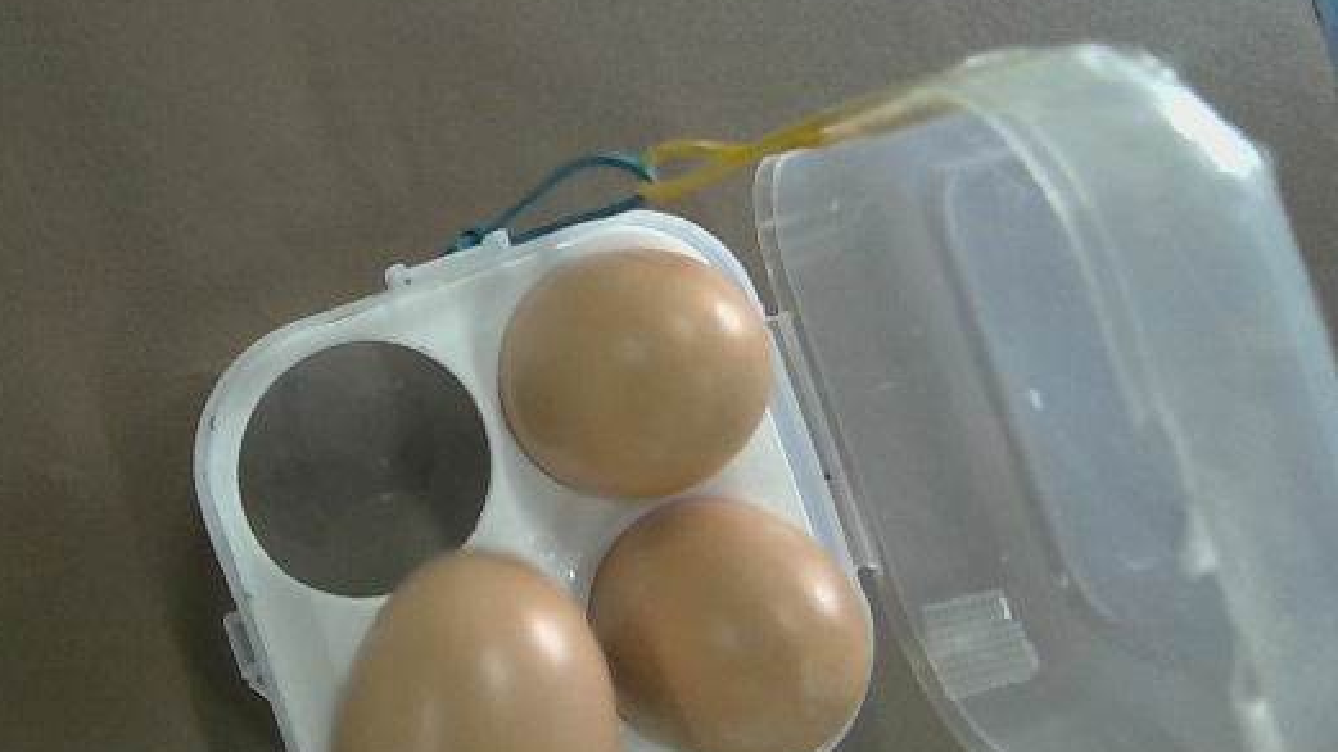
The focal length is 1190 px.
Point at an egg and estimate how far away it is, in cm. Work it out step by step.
Pixel: (478, 725)
Edges: (340, 708), (612, 708)
Apparent size = 612 − 340 = 272 px
Real size ≈ 3.8 cm
Depth = focal length × real size ÷ apparent size = 1190 × 3.8 ÷ 272 = 16.6 cm
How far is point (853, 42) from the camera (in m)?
0.27
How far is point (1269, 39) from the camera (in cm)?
29.8
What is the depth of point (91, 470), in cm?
21.7
